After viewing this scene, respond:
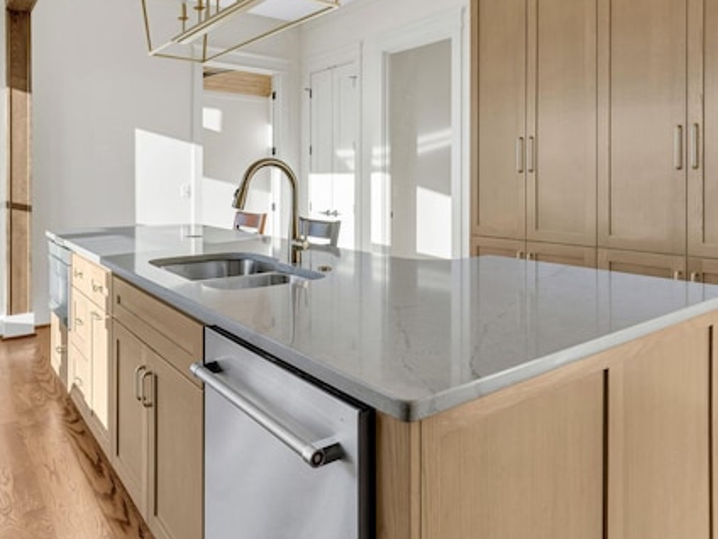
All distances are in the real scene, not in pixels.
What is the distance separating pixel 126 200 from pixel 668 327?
182 inches

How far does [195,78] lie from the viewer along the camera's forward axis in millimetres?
5357

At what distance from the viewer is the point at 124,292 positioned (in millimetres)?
1928

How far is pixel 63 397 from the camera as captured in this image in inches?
124

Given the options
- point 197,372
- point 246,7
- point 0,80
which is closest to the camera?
point 197,372

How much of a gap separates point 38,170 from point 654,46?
165 inches

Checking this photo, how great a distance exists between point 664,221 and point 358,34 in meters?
3.51

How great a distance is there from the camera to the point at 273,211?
6.39m

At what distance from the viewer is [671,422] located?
1.33m

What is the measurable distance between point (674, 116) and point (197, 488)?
2438mm

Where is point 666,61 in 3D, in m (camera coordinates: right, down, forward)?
(1.30, -0.88, 2.72)

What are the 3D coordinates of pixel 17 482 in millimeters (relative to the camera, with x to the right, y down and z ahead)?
(-1290, 803, 2222)

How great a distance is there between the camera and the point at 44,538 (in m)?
1.87

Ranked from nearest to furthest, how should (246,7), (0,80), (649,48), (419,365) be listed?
1. (419,365)
2. (246,7)
3. (649,48)
4. (0,80)

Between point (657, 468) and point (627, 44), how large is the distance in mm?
2178

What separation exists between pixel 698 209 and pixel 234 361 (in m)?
2.25

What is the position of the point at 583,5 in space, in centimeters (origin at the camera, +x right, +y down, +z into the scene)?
(105, -124, 299)

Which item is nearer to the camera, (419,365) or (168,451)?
(419,365)

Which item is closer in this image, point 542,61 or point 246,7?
point 246,7

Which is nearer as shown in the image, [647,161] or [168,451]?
[168,451]

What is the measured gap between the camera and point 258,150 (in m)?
7.47

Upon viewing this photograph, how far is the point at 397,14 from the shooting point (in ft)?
16.5

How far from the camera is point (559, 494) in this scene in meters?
1.04
